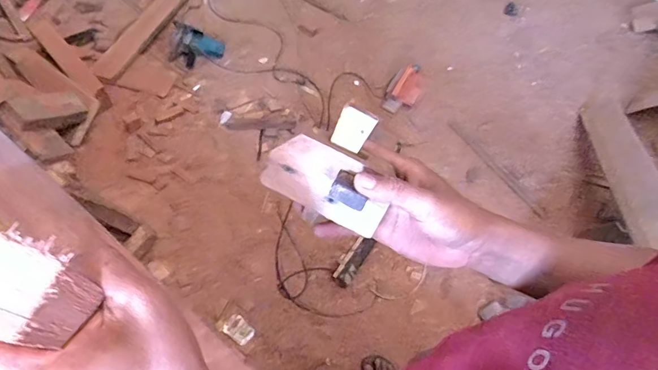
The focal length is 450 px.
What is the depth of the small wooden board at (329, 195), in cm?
37.2
